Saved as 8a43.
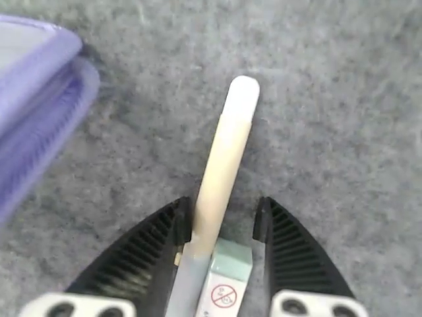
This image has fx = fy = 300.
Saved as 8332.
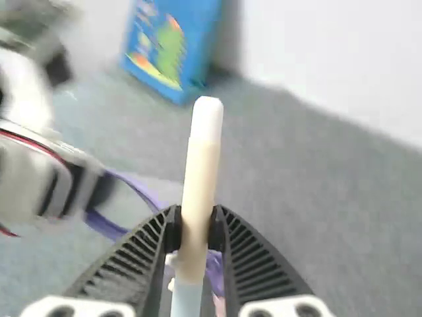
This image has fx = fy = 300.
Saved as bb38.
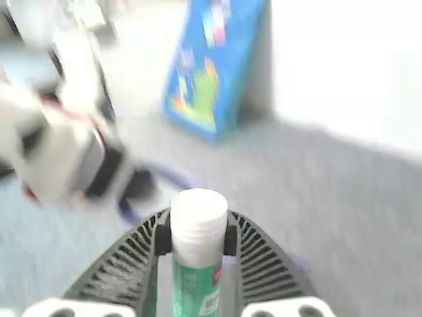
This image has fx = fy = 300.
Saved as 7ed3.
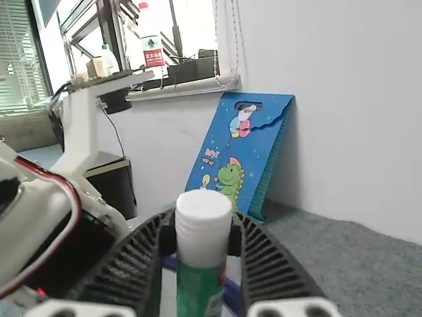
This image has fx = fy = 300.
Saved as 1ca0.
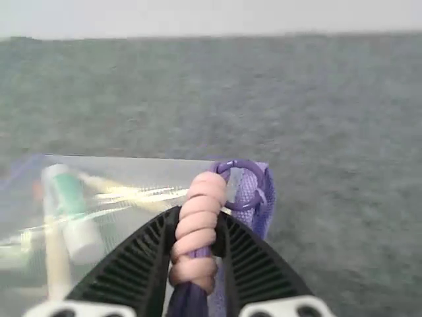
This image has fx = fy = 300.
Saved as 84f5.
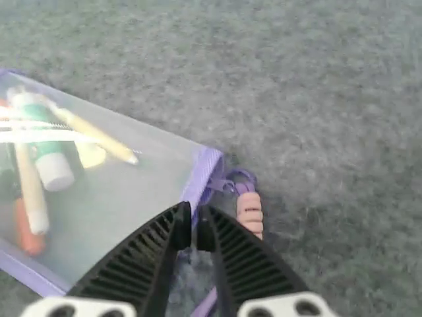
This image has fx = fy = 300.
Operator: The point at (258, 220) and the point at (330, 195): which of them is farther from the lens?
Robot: The point at (330, 195) is farther.
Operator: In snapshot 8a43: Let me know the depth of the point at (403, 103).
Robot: It's about 11.5 centimetres away.
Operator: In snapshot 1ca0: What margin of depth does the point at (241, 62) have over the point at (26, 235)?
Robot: 15.1 centimetres, approximately.
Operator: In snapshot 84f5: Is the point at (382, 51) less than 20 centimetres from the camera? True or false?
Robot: false
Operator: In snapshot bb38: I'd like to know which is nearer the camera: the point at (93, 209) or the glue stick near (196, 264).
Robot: Closer: the glue stick near (196, 264)
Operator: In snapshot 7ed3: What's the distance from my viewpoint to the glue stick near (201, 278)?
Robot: About 12.3 centimetres from the camera.
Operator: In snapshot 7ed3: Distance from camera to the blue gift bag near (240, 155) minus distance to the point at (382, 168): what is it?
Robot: The blue gift bag near (240, 155) is 13.9 centimetres farther back.
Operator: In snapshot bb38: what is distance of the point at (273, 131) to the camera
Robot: Estimated at 58.4 centimetres.
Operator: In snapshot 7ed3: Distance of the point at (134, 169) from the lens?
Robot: Looks like 130.4 centimetres.
